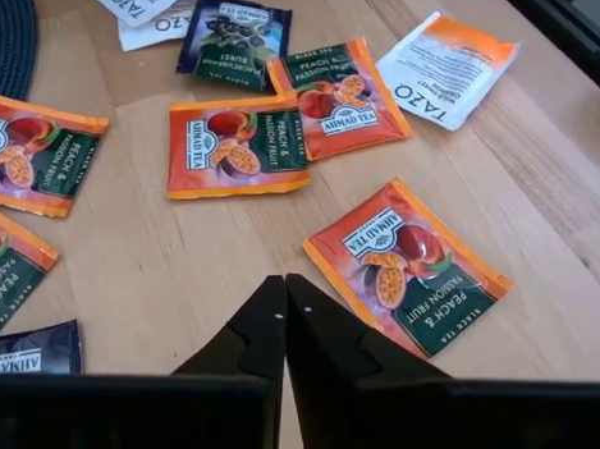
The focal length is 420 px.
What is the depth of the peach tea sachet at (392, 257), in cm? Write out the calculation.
Physical size ≈ 7.3 cm
Edge pixels: (349, 214), (464, 329)
Apparent size = √((464 - 349)² + (329 - 214)²) = 163 px
Depth = focal length · physical size / apparent size = 420 · 7.3 / 163 = 18.8 cm
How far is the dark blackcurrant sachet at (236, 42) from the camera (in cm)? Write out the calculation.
Physical size ≈ 6.5 cm
Edge pixels: (188, 31), (285, 53)
Apparent size = √((285 - 188)² + (53 - 31)²) = 99 px
Depth = focal length · physical size / apparent size = 420 · 6.5 / 99 = 27.6 cm
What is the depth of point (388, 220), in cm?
20.7
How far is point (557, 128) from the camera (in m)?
0.237
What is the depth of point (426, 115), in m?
0.237
